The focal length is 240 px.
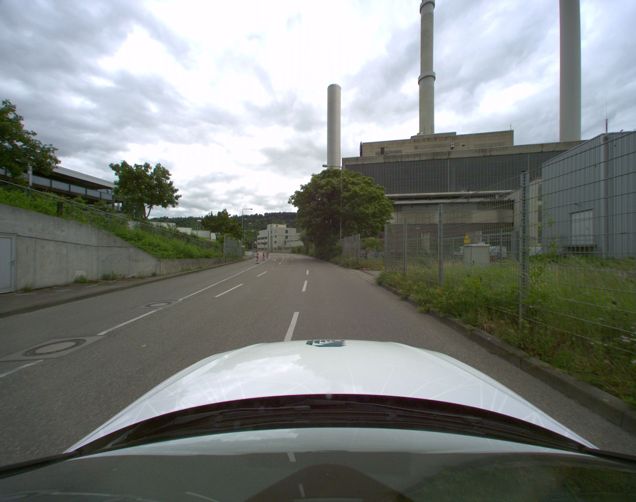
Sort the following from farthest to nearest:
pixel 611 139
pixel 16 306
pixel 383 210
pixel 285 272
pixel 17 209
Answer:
1. pixel 383 210
2. pixel 285 272
3. pixel 17 209
4. pixel 16 306
5. pixel 611 139

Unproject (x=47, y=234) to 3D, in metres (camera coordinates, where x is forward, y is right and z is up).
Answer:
(9.35, -10.81, 0.58)

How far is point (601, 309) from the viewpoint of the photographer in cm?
283

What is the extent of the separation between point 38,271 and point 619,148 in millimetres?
15483

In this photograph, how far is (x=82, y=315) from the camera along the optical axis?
20.3ft

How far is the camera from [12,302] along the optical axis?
7.03m

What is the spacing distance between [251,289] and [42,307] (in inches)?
233

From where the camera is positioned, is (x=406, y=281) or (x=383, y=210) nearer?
(x=406, y=281)

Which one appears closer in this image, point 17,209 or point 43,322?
point 43,322

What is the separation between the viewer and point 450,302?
4.97m

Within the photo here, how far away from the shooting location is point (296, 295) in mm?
8204

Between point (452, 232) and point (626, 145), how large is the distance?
10.6ft

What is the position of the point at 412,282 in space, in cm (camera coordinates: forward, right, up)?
(737, 278, -102)

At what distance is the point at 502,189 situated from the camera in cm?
414

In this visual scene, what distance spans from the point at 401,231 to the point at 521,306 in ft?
18.5

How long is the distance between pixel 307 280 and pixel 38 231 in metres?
10.7

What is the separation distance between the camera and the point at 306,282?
11.3 metres

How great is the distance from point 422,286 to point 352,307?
2.01 metres

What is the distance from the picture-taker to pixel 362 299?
24.1 feet

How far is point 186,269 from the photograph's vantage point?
57.1 feet

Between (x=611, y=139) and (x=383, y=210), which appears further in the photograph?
(x=383, y=210)

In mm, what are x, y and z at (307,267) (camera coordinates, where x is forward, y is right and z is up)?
(20929, -1303, -1576)

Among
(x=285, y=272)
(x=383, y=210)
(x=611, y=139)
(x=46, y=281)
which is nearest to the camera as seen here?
(x=611, y=139)
